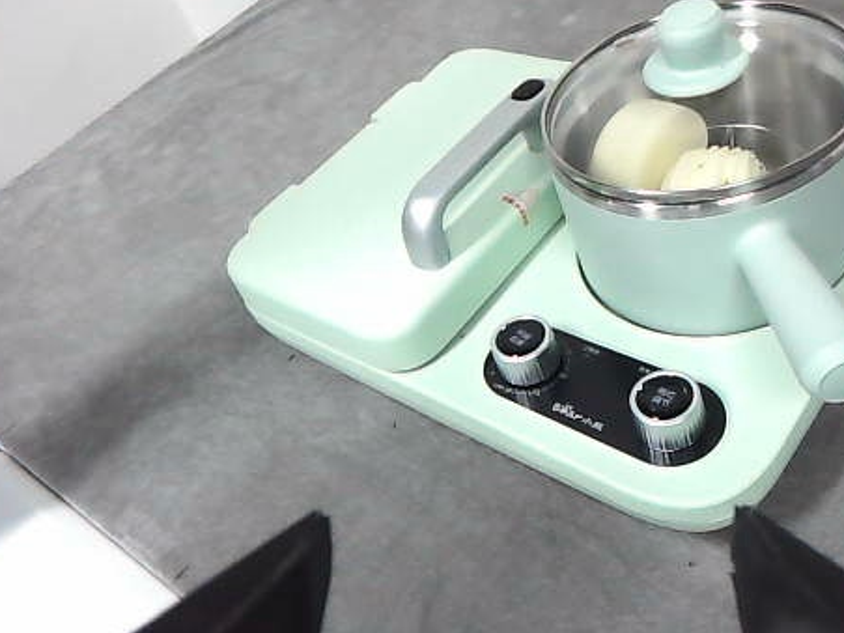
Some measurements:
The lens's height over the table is 15.0 inches.
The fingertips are 10.7 inches off the table.
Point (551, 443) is 2.1 inches above the table.
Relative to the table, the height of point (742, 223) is 5.0 inches.
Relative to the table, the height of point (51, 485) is 0.0 inches.
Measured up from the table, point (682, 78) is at 6.5 inches.
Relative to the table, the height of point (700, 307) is 3.0 inches.
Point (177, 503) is 0.0 inches above the table.
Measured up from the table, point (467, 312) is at 2.5 inches.
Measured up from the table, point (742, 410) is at 2.2 inches.
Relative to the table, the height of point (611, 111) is 5.1 inches.
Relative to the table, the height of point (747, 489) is 2.0 inches.
